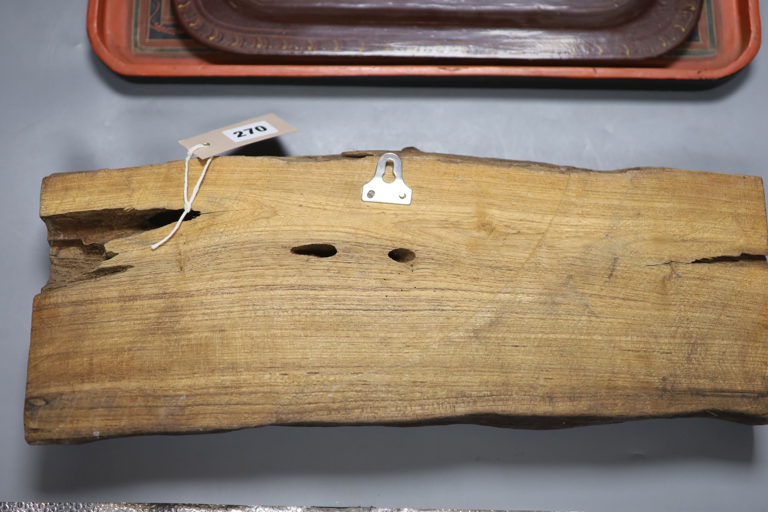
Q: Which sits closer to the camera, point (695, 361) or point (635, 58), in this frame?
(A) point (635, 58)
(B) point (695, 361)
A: (B) point (695, 361)
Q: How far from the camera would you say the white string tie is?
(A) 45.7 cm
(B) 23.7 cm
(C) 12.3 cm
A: (A) 45.7 cm
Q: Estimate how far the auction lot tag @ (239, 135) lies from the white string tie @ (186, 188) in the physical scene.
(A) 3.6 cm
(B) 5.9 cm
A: (B) 5.9 cm
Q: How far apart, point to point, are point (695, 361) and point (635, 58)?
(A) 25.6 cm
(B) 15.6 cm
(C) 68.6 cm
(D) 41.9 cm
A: (A) 25.6 cm
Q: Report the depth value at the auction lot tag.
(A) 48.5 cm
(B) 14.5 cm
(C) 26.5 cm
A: (A) 48.5 cm
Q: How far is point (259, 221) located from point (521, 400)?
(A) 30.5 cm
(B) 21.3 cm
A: (B) 21.3 cm
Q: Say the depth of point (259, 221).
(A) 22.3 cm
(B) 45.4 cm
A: (B) 45.4 cm
